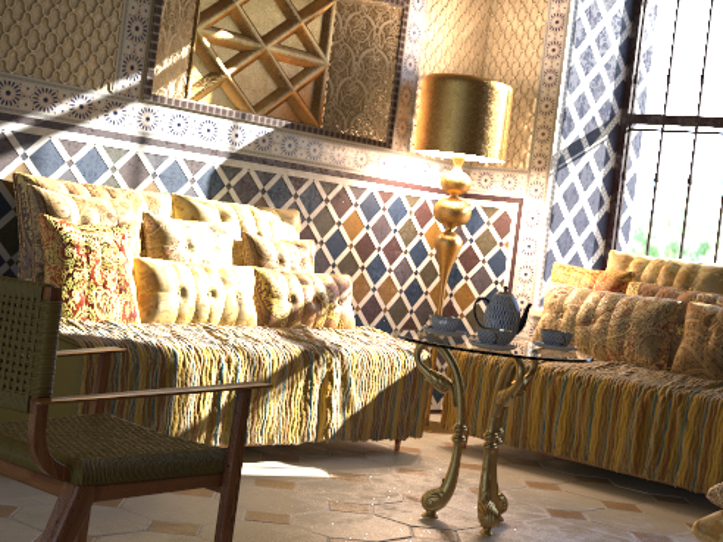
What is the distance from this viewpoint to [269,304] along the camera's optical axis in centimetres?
874

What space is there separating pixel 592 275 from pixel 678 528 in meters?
2.74

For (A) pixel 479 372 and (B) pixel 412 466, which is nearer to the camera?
(B) pixel 412 466

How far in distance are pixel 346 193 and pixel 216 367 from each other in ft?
9.44

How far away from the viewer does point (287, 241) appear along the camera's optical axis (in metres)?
9.23

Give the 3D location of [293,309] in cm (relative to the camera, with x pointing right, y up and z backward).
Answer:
(-46, -26, -884)

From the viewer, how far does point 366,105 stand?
34.2 feet

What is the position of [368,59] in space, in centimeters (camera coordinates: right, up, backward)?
(6, 169, -1040)

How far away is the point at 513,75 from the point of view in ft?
36.2

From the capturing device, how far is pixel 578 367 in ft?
29.4

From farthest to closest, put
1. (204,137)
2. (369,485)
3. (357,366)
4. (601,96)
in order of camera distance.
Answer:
1. (601,96)
2. (204,137)
3. (357,366)
4. (369,485)

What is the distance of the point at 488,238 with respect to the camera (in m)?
11.1

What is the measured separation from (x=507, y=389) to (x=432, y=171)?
14.7 feet

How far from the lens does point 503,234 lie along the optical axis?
36.2 ft

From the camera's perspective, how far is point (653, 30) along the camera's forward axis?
1163 cm

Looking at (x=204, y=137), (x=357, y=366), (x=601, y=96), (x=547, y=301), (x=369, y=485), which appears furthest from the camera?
(x=601, y=96)

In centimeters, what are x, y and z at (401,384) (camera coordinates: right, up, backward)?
(28, -77, -892)

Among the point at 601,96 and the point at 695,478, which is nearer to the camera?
the point at 695,478

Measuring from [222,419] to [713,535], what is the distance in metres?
2.90

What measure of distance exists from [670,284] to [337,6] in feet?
11.2

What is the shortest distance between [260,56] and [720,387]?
13.6ft

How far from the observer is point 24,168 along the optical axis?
819 cm
